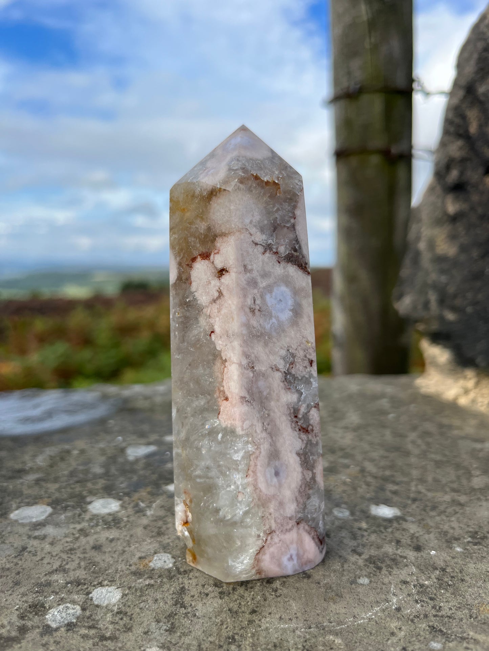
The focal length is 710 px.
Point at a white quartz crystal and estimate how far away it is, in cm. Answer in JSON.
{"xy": [245, 367], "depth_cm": 13.7}
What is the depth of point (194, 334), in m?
0.141
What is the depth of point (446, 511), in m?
0.168
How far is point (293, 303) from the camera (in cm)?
14.2
